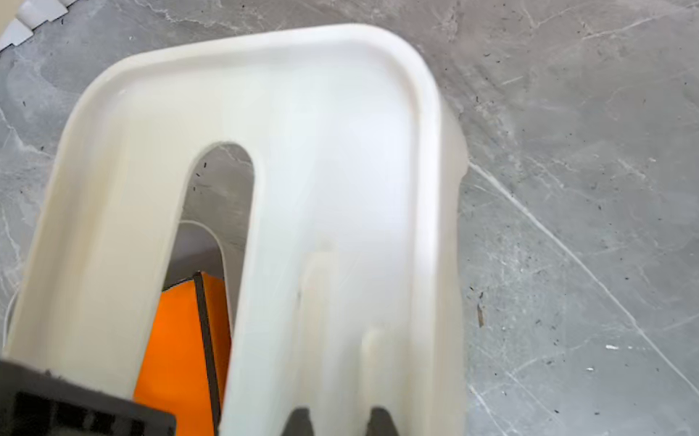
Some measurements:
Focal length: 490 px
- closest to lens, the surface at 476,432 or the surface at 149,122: the surface at 149,122
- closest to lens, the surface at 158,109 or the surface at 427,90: the surface at 427,90
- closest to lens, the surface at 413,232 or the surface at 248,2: the surface at 413,232
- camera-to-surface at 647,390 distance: 285 mm
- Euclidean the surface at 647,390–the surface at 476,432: 94 mm
